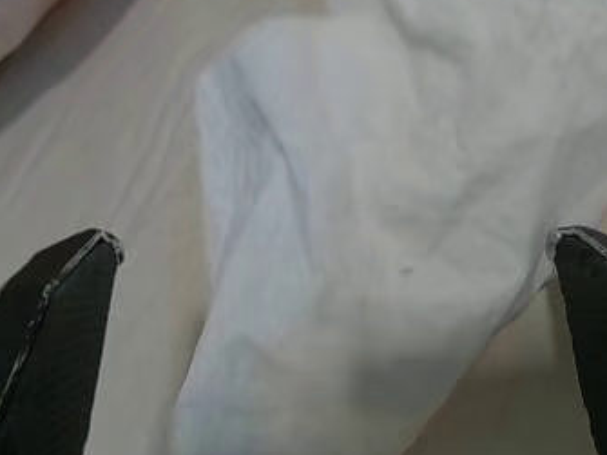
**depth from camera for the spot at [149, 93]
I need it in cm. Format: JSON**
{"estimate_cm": 20.4}

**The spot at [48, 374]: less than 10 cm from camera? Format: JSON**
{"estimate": true}

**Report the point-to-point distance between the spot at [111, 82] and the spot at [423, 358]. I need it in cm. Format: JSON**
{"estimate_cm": 14.1}

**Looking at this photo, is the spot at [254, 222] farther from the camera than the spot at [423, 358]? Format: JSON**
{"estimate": true}

